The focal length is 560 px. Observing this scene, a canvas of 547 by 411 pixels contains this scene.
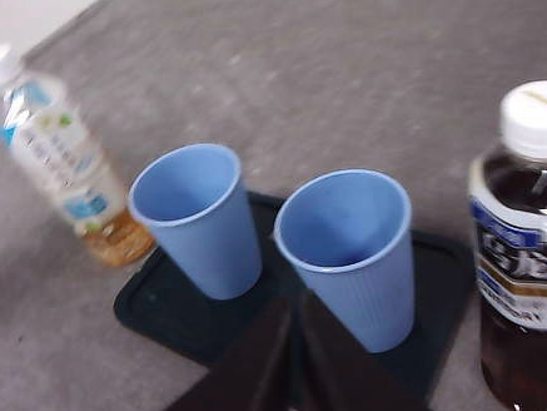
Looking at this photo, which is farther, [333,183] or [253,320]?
[253,320]

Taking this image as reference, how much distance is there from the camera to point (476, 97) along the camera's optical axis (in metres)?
0.55

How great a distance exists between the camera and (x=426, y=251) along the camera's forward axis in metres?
0.44

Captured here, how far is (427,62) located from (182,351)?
0.40 metres

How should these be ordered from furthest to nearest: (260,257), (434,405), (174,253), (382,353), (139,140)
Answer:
(139,140), (260,257), (174,253), (382,353), (434,405)

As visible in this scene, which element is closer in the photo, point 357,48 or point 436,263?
point 436,263

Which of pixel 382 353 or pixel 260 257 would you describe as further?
pixel 260 257

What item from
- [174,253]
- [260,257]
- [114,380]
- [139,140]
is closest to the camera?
[174,253]

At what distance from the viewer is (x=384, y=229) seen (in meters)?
0.37

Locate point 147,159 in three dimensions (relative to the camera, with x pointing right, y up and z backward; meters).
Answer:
(-0.141, 0.051, -0.631)

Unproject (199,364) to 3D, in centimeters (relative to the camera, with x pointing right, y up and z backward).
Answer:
(-5.5, -11.8, -42.9)

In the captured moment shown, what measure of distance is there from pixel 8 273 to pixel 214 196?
0.829ft

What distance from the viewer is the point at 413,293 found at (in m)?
0.38

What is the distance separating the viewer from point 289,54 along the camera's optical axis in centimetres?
70.6

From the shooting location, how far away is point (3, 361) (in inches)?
19.18

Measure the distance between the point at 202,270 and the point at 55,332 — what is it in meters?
0.16

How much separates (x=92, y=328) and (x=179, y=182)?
150 mm

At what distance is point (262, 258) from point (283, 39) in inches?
14.56

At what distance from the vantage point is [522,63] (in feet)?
1.86

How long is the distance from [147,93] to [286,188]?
0.971ft

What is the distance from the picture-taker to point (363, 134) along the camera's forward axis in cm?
55.9

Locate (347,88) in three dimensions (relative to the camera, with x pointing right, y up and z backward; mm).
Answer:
(82, 131, -621)

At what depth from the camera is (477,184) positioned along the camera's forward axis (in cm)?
23.8
